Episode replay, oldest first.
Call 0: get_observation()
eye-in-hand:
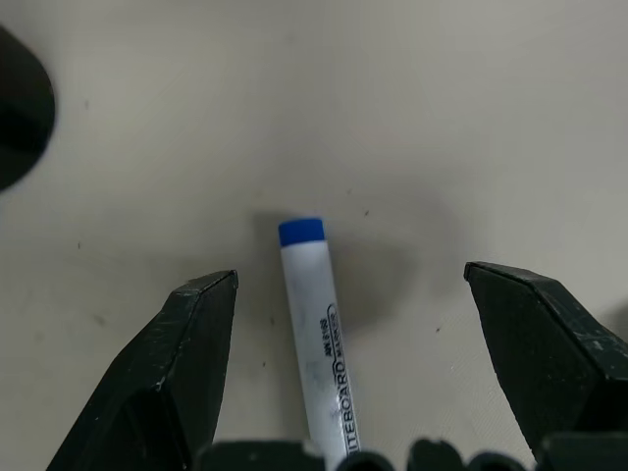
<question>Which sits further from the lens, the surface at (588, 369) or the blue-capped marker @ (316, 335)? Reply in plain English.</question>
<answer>Of the blue-capped marker @ (316, 335) and the surface at (588, 369), the more remote from the camera is the blue-capped marker @ (316, 335).</answer>
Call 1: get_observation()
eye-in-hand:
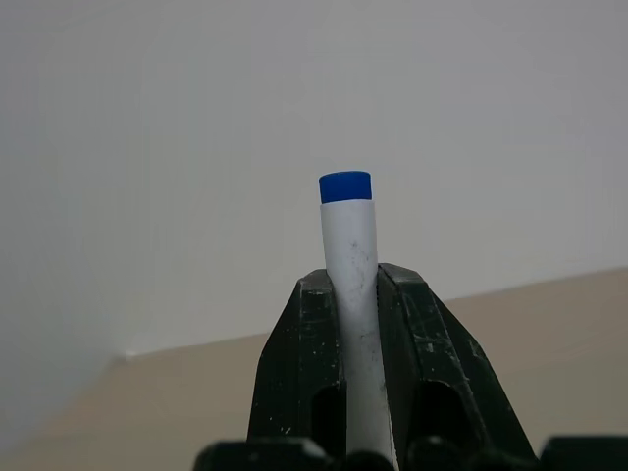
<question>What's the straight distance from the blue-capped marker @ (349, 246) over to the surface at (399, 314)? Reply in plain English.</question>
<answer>A string stretched from the blue-capped marker @ (349, 246) to the surface at (399, 314) would measure 23 mm.</answer>
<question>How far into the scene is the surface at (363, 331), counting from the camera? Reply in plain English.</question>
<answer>In this image, the depth of the surface at (363, 331) is roughly 88 mm.</answer>
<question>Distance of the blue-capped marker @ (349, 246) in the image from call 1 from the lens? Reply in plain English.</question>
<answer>Looking through the camera, the blue-capped marker @ (349, 246) in the image from call 1 is about 89 mm away.</answer>
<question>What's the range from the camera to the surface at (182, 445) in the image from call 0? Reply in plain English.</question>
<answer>From the look of it, the surface at (182, 445) in the image from call 0 is 61 mm from the camera.</answer>
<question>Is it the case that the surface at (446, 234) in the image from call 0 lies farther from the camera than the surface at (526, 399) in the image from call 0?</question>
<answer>Yes</answer>
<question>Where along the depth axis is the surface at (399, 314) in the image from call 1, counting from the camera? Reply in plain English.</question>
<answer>The estimated depth of the surface at (399, 314) in the image from call 1 from the camera is 71 mm.</answer>
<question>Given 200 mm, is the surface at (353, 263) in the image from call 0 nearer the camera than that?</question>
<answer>Yes</answer>
